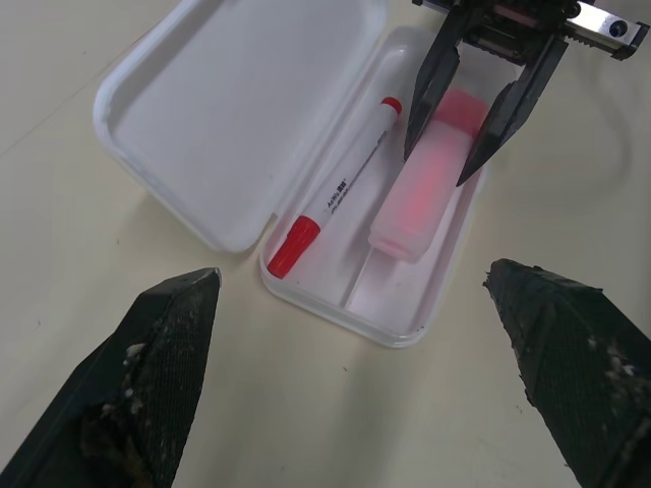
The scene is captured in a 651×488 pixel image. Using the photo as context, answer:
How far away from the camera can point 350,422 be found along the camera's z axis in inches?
6.90

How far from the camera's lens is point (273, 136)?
0.205 meters

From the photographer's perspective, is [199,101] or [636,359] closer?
[636,359]

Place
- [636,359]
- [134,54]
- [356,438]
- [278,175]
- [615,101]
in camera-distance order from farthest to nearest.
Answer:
1. [615,101]
2. [278,175]
3. [356,438]
4. [134,54]
5. [636,359]

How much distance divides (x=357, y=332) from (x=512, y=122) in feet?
0.389

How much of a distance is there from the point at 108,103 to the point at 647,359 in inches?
6.00

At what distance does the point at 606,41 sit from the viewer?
166mm

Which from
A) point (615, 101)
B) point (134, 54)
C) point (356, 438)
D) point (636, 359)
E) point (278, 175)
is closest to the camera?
point (636, 359)

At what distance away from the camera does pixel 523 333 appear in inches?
3.40

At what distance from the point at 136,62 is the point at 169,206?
5.3 centimetres

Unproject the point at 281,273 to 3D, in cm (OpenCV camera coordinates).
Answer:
(-2.2, 1.3, 19.8)

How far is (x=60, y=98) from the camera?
0.248m

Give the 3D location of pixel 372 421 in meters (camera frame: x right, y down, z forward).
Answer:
(0.021, 0.077, 0.177)

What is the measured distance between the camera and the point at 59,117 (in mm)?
241

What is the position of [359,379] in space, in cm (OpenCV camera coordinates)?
(1.6, 6.1, 18.3)

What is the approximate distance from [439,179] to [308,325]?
0.098m

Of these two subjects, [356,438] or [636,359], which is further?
[356,438]

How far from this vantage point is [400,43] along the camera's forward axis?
271 mm

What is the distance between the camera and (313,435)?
17.1 cm

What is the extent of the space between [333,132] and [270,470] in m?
0.177

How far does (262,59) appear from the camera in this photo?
189 millimetres

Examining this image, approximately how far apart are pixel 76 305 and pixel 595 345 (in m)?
0.204

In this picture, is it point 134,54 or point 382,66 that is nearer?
point 134,54
